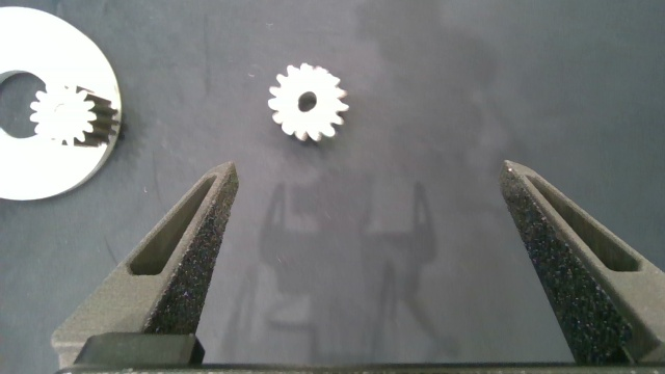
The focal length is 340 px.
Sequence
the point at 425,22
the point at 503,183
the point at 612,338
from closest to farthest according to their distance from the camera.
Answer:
1. the point at 612,338
2. the point at 503,183
3. the point at 425,22

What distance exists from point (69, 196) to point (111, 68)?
0.103 m

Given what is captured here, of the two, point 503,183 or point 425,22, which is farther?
point 425,22

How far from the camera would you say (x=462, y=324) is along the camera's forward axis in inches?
10.20

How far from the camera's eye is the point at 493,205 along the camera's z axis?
0.256 meters

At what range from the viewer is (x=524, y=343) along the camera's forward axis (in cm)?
26.0

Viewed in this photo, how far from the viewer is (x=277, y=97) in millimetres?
244

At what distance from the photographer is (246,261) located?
10.11 inches

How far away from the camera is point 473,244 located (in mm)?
257

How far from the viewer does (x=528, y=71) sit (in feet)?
0.831

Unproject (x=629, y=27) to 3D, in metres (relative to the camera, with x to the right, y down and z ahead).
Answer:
(0.220, -0.121, 0.253)

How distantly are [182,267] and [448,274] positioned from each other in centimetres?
22.0

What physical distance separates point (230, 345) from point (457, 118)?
0.805 feet

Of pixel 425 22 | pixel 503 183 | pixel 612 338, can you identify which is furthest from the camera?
pixel 425 22

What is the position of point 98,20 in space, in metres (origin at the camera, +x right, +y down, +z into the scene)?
(-0.179, -0.125, 0.251)

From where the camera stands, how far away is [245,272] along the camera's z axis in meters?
0.257

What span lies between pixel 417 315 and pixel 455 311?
0.030 meters

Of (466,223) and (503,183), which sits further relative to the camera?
(466,223)

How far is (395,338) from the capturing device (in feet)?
0.851

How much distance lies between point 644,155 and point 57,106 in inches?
16.47

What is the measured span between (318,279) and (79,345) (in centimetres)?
20.1

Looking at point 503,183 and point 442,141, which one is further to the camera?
point 442,141

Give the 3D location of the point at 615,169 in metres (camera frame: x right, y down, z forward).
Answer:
(0.213, -0.014, 0.256)
